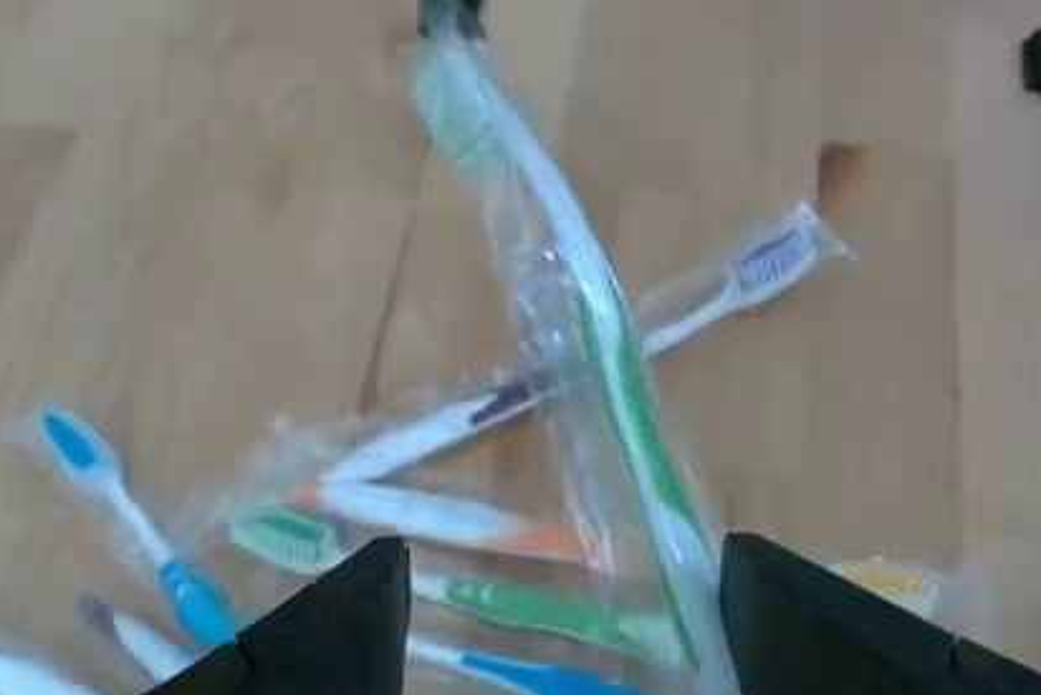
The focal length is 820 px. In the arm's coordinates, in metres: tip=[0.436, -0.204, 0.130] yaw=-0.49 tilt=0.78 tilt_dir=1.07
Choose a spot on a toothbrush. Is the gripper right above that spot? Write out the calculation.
Toothbrush: pixel (87, 461)
Where the gripper would land: (519, 681)
Error right in the picture ~ -0.134 m
Error up in the picture ~ 0.067 m
Picture right, in the arm's axes = (cos(yaw), sin(yaw)) = (cos(-0.49), sin(-0.49)) = (0.882, -0.471)
Picture up, in the arm's axes = (-sin(yaw), cos(yaw)) = (0.471, 0.882)
Move = error right * picture right + error up * picture up = -0.134 * (0.882, -0.471) + 0.067 * (0.471, 0.882) = (-0.087, 0.122) m
New position = tip + move = (0.436, -0.204) + (-0.087, 0.122) = (0.349, -0.082) m
Distance to move = sqrt((-0.087)**2 + 0.122**2) = 0.150 m
Lined up (within 0.02 m)? 0.150 >= 0.02, so no
